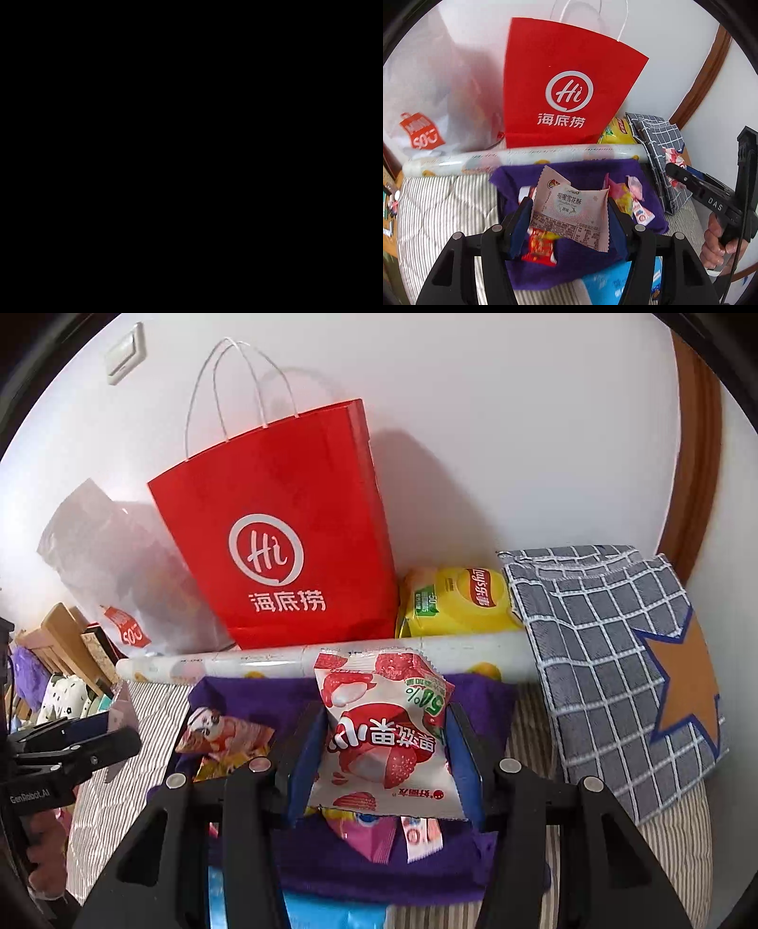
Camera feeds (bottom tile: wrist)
Based on this photo, what's the distance between the red-and-white lychee snack packet @ x=379, y=739 and the yellow chip bag @ x=455, y=598?

Looks like 26.8 cm.

How far off is the red-and-white lychee snack packet @ x=379, y=739 from whoever took this picture?

It's 9.8 cm away.

Estimate how far from the lens the purple cloth @ x=247, y=697 is.

I'd say 31.2 cm.

Depth reading at the red paper bag @ x=284, y=551?

Looks like 25.8 cm.

Is the grey checked bag @ x=607, y=655 less than 20 cm away from where the picture was taken?

Nope

please estimate depth for the point at x=159, y=706

Roughly 33.5 cm.

Say which is more distant from the camera: the point at x=604, y=586 or the point at x=431, y=765.

the point at x=604, y=586

